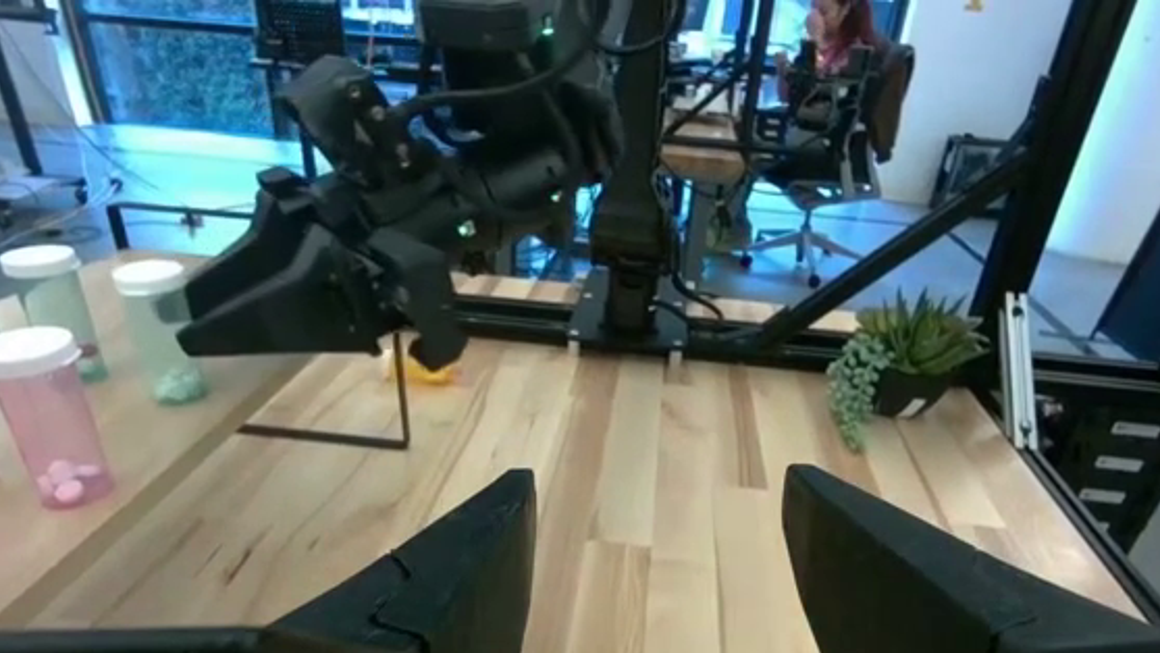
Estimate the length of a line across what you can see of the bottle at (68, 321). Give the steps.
Physical span ≈ 6.5 cm
Edge pixels: (32, 249), (97, 379)
Apparent span = sqrt((97 - 32)^2 + (379 - 249)^2) = 145 px
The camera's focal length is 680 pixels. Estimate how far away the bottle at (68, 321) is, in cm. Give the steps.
Distance from the camera = focal length * physical span / apparent span = 680 * 6.5 / 145 = 30.5 cm
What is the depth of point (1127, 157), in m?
3.33
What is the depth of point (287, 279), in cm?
28.9
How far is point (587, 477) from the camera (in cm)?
53.2
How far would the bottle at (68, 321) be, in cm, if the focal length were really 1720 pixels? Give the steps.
Distance from the camera = focal length * physical span / apparent span = 1720 * 6.5 / 145 = 77.1 cm
